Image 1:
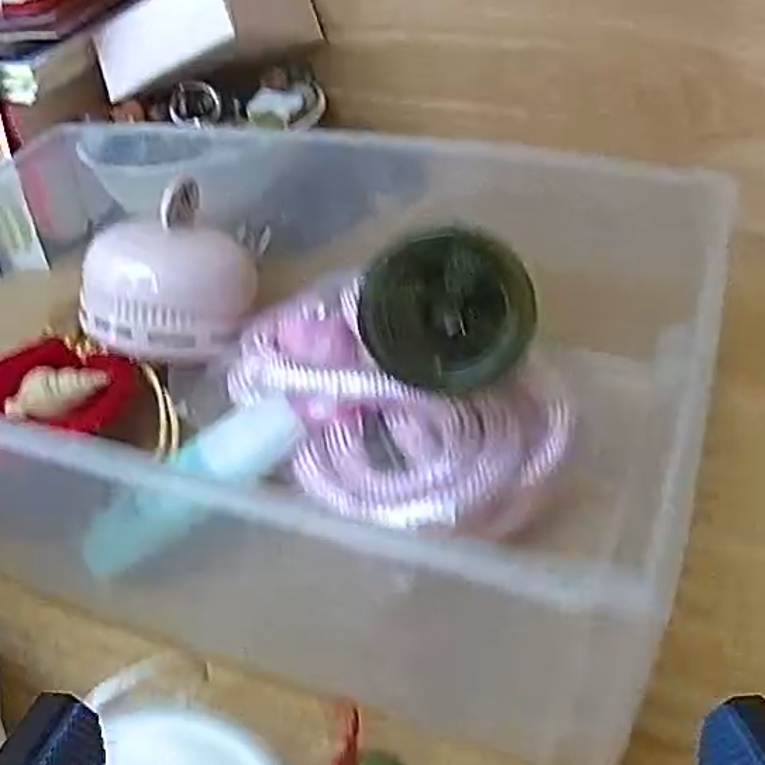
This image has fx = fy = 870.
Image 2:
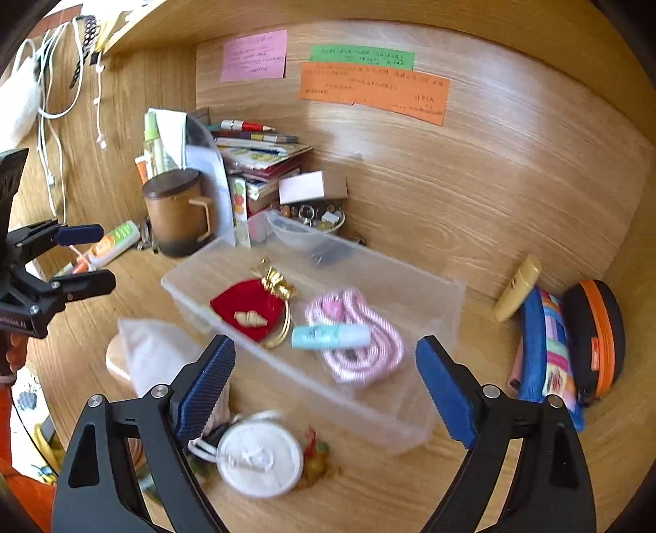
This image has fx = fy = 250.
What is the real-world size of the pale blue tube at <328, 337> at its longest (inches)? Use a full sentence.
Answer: The maximum extent of the pale blue tube at <328, 337> is roughly 2.9 inches.
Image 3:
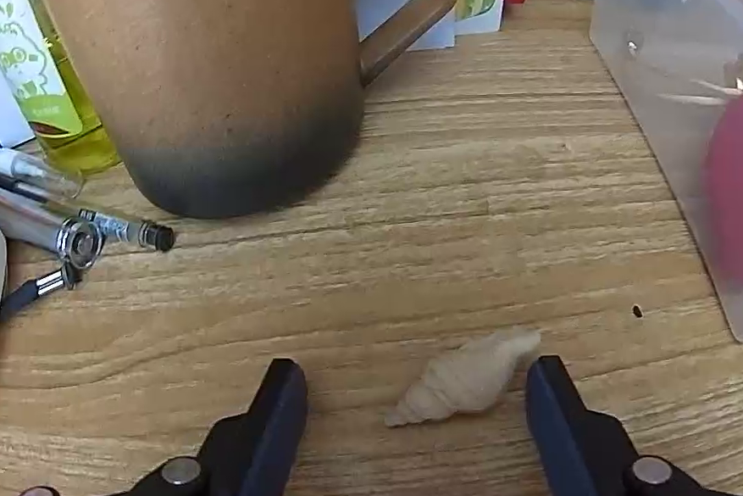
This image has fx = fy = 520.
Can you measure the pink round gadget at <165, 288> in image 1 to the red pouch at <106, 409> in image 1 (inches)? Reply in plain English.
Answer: Straight-line distance, the pink round gadget at <165, 288> in image 1 to the red pouch at <106, 409> in image 1: 1.7 inches.
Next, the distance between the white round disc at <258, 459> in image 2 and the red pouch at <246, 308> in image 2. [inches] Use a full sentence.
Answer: The vector from the white round disc at <258, 459> in image 2 to the red pouch at <246, 308> in image 2 has a length of 6.2 inches.
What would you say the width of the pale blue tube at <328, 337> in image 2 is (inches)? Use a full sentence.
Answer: In reality, the pale blue tube at <328, 337> in image 2 is 1.0 inches wide.
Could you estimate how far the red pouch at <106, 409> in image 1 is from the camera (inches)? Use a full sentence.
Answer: The photo places the red pouch at <106, 409> in image 1 at a depth of 10.4 inches.
